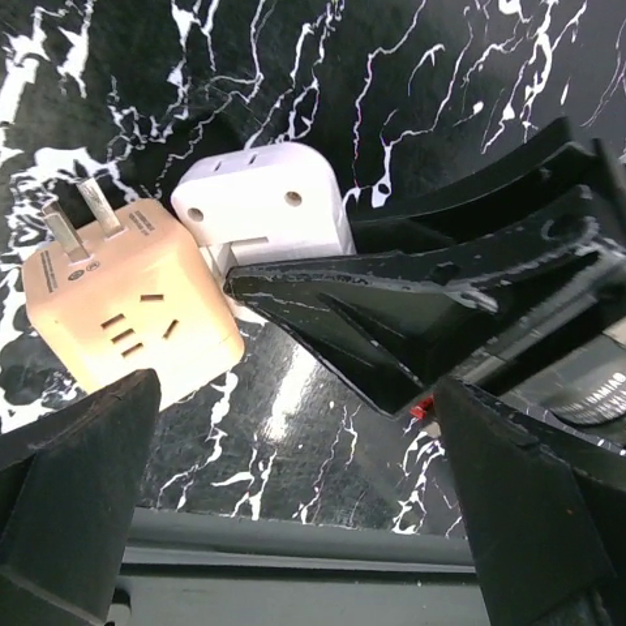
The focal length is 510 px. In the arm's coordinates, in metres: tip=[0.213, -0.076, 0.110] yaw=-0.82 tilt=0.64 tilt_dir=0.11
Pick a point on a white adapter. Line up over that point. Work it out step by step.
White adapter: pixel (257, 205)
Where the gripper would land: (211, 285)
Gap right in the picture ≈ 0.001 m
Gap up in the picture ≈ 0.046 m
Picture right, in the arm's axes = (cos(yaw), sin(yaw)) = (cos(-0.82), sin(-0.82)) = (0.682, -0.731)
Picture up, in the arm's axes = (-sin(yaw), cos(yaw)) = (0.731, 0.682)
Move = gap right * picture right + gap up * picture up = 0.001 * (0.682, -0.731) + 0.046 * (0.731, 0.682) = (0.034, 0.031) m
Target = tip + move = (0.213, -0.076) + (0.034, 0.031) = (0.247, -0.045) m
Distance to move = sqrt(0.034^2 + 0.031^2) = 0.046 m
Already lined up (within 0.02 m)? 0.046 >= 0.02, so no
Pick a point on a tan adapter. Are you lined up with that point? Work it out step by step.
Tan adapter: pixel (124, 296)
Where the gripper would land: (211, 285)
Gap right in the picture ≈ -0.043 m
Gap up in the picture ≈ 0.018 m (as if seen from straight overhead; perspective puts the point's pixel below the landing spot)
Picture right, in the arm's axes = (cos(yaw), sin(yaw)) = (cos(-0.82), sin(-0.82)) = (0.682, -0.731)
Picture up, in the arm's axes = (-sin(yaw), cos(yaw)) = (0.731, 0.682)
Move = gap right * picture right + gap up * picture up = -0.043 * (0.682, -0.731) + 0.018 * (0.731, 0.682) = (-0.016, 0.044) m
Target = tip + move = (0.213, -0.076) + (-0.016, 0.044) = (0.197, -0.032) m
Distance to move = sqrt((-0.016)^2 + 0.044^2) = 0.047 m
Lined up (within 0.02 m)? 0.047 >= 0.02, so no
